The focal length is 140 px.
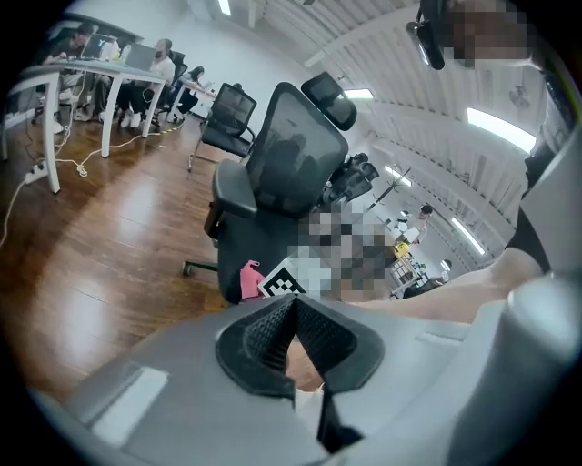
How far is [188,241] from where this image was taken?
0.734 meters

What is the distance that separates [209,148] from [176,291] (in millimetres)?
2012

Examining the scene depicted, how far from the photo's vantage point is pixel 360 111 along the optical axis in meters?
2.833

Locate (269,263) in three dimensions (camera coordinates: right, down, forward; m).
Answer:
(-0.072, 0.105, 0.424)

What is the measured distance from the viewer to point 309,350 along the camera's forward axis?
0.084m

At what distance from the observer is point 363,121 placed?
125.34 inches

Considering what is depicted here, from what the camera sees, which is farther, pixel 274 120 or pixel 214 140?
pixel 214 140

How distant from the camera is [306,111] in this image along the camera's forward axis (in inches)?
19.06

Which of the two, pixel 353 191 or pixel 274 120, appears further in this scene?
pixel 353 191

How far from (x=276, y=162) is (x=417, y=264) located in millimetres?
4105

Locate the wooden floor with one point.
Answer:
[109, 237]

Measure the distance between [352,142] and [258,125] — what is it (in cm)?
277.3

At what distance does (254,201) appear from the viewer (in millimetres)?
240

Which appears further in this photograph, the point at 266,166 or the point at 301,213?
the point at 301,213

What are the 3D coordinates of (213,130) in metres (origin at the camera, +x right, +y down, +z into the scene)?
(-0.819, -1.035, 1.120)

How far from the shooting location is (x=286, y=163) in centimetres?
55.4

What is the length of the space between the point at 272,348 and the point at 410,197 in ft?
17.931

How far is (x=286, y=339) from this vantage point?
9.2 centimetres
